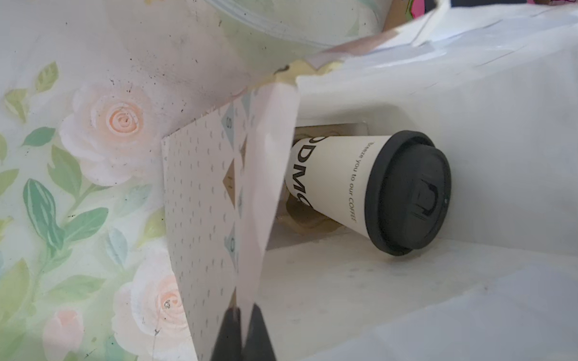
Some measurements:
- Estimate depth: the spot at pixel column 124, row 143. Report lengths in cm. Round it. Don't use digits.
- thirty centimetres
- Estimate depth: the spot at pixel column 163, row 321. Report lengths in cm. Round it. Don't use digits.
- thirty-one centimetres
- Estimate depth: the spot at pixel column 107, row 269. Report lengths in cm. Round it. Don't use digits.
- twenty-nine centimetres
- Estimate depth: the spot at pixel column 63, row 193. Report lengths in cm. Round it. Don't use digits.
- twenty-seven centimetres
- Estimate depth: the spot at pixel column 16, row 179. Report lengths in cm. Round it. Don't use digits.
- twenty-six centimetres
- Estimate depth: the spot at pixel column 88, row 34. Report lengths in cm. Round it. Don't use digits.
- twenty-eight centimetres
